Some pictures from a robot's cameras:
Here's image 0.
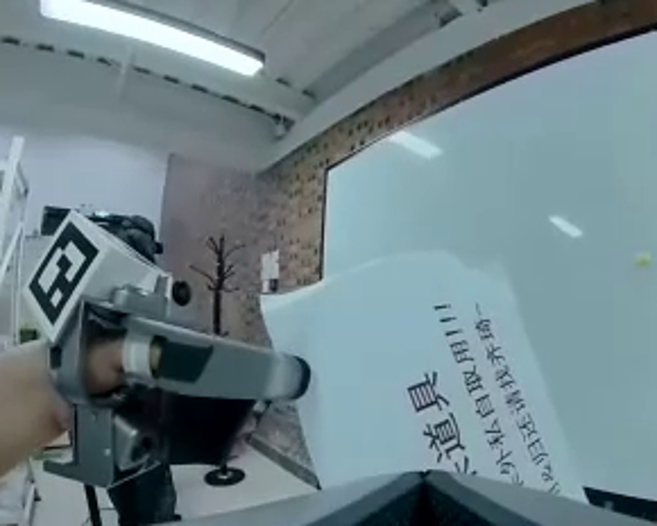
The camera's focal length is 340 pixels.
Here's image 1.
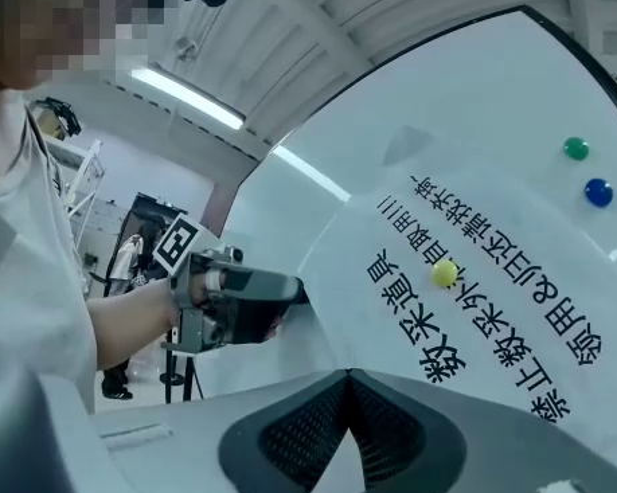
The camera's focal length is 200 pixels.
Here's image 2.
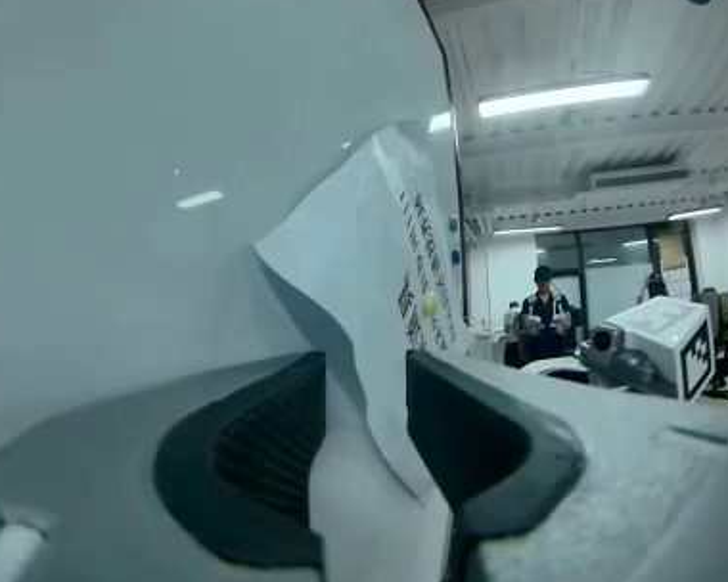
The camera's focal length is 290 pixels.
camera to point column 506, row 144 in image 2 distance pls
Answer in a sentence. Judging by eye, point column 506, row 144 in image 2 is 233 centimeters from the camera.
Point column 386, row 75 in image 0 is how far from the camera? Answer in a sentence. Measured from the camera, point column 386, row 75 in image 0 is 180 centimeters away.
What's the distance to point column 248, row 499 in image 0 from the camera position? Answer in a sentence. Point column 248, row 499 in image 0 appears at a camera distance of 188 centimeters.
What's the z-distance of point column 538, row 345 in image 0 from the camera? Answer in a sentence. In camera coordinates, point column 538, row 345 in image 0 has a depth of 52 centimeters.
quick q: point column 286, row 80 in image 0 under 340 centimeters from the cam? Yes.
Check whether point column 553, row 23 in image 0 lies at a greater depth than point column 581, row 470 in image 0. Yes.
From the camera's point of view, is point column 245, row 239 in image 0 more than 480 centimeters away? No.
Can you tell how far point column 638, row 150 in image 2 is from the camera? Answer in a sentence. Along the camera's viewing axis, point column 638, row 150 in image 2 is 213 centimeters out.
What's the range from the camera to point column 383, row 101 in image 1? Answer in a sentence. The range from the camera to point column 383, row 101 in image 1 is 27 centimeters.
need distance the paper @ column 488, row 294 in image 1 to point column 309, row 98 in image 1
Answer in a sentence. From the paper @ column 488, row 294 in image 1 to point column 309, row 98 in image 1 it is 192 centimeters.
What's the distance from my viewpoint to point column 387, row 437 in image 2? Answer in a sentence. Relative to the camera, point column 387, row 437 in image 2 sits at a depth of 16 centimeters.
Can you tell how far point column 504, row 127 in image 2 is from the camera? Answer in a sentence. Point column 504, row 127 in image 2 appears at a camera distance of 218 centimeters.
